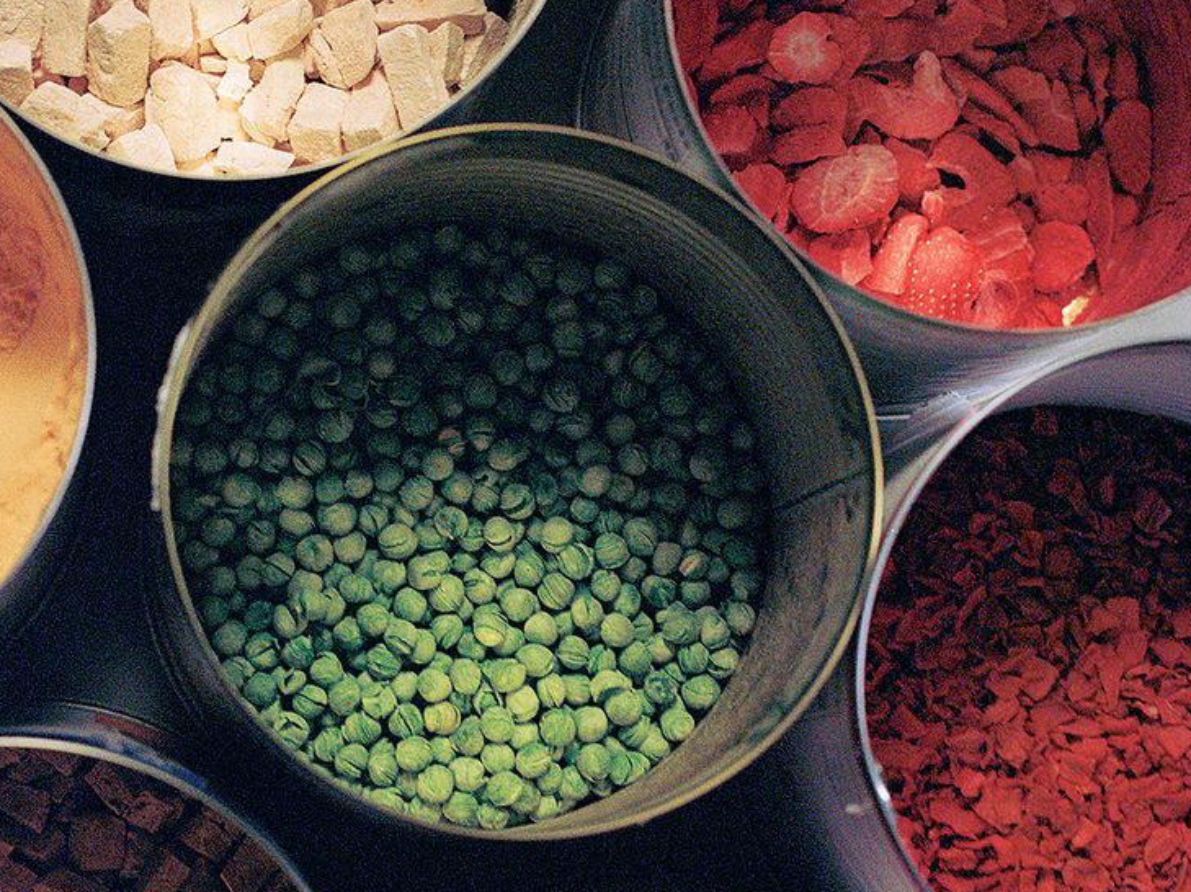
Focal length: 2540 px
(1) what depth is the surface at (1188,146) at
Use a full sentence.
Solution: In this image, the depth of the surface at (1188,146) is roughly 62 cm.
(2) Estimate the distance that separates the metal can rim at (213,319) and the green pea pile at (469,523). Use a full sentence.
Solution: The segment joining the metal can rim at (213,319) and the green pea pile at (469,523) has a length of 9 cm.
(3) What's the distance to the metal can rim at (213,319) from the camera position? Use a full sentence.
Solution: From the look of it, the metal can rim at (213,319) is 54 cm from the camera.
